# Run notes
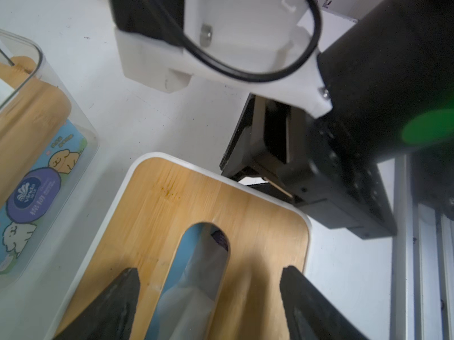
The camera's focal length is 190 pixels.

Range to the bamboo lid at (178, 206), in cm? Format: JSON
{"estimate_cm": 11.0}

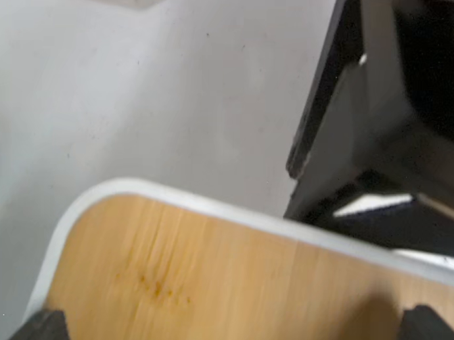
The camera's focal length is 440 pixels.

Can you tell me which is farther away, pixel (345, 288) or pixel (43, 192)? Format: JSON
{"estimate": "pixel (43, 192)"}

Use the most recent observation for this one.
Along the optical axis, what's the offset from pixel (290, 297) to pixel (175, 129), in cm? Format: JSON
{"estimate_cm": 12.1}

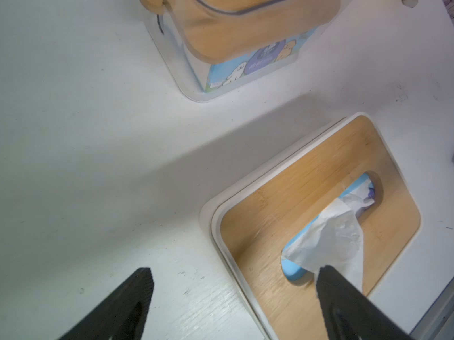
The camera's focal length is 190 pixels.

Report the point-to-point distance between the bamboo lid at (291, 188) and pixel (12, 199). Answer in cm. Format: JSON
{"estimate_cm": 21.5}

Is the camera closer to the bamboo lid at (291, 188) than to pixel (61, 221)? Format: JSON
{"estimate": true}

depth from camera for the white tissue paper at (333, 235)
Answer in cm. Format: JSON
{"estimate_cm": 14.3}

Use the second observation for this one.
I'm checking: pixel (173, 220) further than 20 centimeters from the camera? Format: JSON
{"estimate": false}

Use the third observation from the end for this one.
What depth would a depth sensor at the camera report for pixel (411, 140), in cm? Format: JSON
{"estimate_cm": 7.8}

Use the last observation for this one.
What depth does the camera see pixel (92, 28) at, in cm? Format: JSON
{"estimate_cm": 18.9}

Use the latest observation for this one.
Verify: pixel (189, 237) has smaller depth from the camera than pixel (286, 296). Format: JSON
{"estimate": false}

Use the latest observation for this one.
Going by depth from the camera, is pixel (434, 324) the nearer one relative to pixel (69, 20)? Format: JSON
{"estimate": false}

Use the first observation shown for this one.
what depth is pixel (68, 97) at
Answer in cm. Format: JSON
{"estimate_cm": 16.6}

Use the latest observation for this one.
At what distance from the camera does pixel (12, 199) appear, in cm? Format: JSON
{"estimate_cm": 15.7}

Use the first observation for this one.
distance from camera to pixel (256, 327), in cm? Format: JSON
{"estimate_cm": 10.2}

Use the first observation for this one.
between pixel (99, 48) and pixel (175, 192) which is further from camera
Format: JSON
{"estimate": "pixel (99, 48)"}

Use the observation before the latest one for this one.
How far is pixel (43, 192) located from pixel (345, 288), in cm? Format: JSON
{"estimate_cm": 16.4}

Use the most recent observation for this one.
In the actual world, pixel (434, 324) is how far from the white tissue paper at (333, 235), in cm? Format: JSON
{"estimate_cm": 27.7}

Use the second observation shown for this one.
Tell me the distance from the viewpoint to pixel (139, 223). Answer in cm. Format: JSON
{"estimate_cm": 10.8}

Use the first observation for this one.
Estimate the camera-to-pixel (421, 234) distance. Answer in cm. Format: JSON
{"estimate_cm": 25.7}

